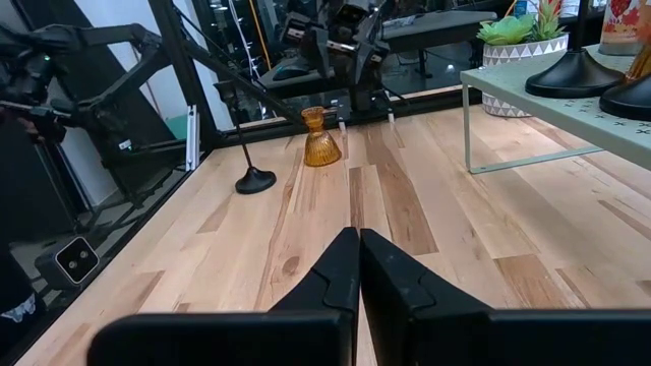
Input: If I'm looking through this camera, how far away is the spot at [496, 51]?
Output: Roughly 58.3 cm
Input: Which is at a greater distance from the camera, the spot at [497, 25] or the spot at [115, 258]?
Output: The spot at [497, 25]
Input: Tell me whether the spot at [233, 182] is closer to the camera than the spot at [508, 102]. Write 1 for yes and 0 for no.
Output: 0
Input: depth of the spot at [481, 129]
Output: Roughly 59.4 cm
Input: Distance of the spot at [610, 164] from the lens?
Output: Roughly 41.7 cm
